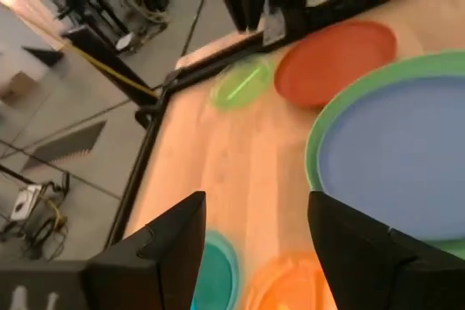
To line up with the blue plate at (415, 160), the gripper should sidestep right.
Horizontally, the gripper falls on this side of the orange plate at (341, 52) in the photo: left
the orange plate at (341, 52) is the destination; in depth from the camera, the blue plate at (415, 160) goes farther
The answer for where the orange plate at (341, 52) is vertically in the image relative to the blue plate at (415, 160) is up.
